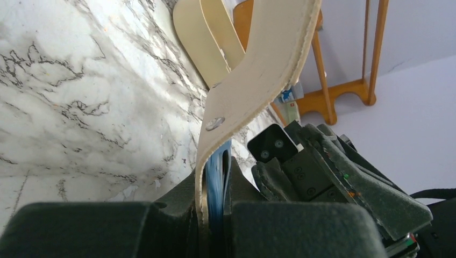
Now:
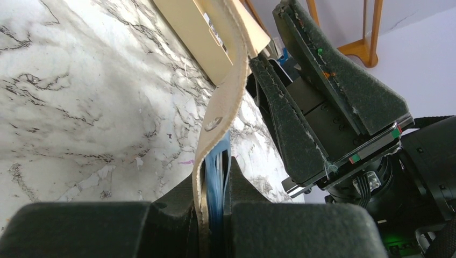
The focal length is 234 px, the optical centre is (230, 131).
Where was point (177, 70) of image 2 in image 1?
[194, 100]
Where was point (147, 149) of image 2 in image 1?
[164, 172]
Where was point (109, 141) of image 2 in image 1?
[135, 163]
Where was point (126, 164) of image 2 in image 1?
[146, 185]
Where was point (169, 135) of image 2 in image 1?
[183, 160]
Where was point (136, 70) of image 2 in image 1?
[160, 99]
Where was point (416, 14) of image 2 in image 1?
[411, 60]
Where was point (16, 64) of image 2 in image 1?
[71, 92]
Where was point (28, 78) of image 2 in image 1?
[78, 104]
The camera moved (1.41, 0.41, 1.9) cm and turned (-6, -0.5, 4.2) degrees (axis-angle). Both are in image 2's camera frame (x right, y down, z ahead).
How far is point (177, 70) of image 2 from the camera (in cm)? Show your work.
In image 1: (194, 100)
Lens distortion: small
Without the rotation = (194, 100) rotated by (6, 0.5, -4.2) degrees = (192, 77)
Shift in x = 192 - 177 = 15 px
Pixels from centre = 192 - 230 = -38 px
Depth = (focal length × move right - pixels from centre × move ahead) / shift = (234 × 1.41 - (-38) × 1.9) / 15 = (329.94 - (-72.2)) / 15 = 402.14 / 15 = 26.8 cm
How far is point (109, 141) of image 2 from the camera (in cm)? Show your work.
In image 1: (135, 163)
Lens distortion: small
Without the rotation = (135, 163) rotated by (6, 0.5, -4.2) degrees = (140, 145)
Shift in x = 140 - 109 = 31 px
Pixels from centre = 140 - 230 = -90 px
Depth = (focal length × move right - pixels from centre × move ahead) / shift = (234 × 1.41 - (-90) × 1.9) / 31 = (329.94 - (-171)) / 31 = 500.94 / 31 = 16.2 cm
